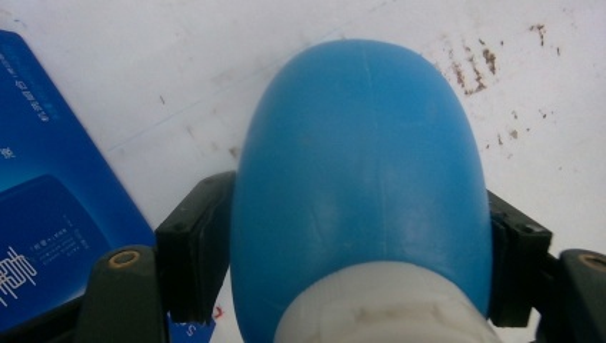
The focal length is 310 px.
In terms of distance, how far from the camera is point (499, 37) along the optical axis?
7.78 inches

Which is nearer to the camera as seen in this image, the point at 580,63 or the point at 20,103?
the point at 20,103

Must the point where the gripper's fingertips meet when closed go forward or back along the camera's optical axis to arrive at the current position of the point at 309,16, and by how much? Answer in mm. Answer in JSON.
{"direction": "forward", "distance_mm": 80}

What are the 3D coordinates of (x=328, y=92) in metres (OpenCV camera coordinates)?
(0.006, -0.019, 0.075)

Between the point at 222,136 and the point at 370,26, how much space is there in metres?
0.12

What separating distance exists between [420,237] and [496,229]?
0.03 meters

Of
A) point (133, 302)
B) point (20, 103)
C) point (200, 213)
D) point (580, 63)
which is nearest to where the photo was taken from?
point (133, 302)

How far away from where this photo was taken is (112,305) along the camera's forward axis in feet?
0.18

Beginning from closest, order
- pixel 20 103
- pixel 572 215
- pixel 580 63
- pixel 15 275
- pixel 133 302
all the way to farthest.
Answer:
pixel 133 302 < pixel 15 275 < pixel 20 103 < pixel 580 63 < pixel 572 215

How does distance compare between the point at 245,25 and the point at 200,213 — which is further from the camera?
the point at 245,25

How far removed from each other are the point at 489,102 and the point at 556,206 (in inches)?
3.93

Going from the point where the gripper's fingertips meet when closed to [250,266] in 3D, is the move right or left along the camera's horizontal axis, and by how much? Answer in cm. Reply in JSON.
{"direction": "left", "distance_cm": 2.1}

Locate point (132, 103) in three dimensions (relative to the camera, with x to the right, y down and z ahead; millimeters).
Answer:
(-115, -46, 207)

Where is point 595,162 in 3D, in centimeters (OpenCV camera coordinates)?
(21.0, -0.7, 22.1)

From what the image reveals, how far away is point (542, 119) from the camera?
0.21 m

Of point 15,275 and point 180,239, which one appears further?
point 15,275

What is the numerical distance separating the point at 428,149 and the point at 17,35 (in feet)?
0.83

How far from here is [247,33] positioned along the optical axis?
0.20 metres

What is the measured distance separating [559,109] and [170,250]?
0.839 ft

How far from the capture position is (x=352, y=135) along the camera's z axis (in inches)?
2.76

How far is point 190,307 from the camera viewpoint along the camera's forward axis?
0.248 ft

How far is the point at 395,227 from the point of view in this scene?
0.07m

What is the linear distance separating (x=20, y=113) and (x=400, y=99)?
0.663ft

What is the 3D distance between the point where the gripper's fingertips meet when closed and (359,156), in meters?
0.05

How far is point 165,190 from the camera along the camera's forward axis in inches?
8.84

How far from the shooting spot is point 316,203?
6.6 cm

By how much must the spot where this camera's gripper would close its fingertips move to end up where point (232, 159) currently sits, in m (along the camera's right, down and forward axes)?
(-0.059, -0.016, 0.105)
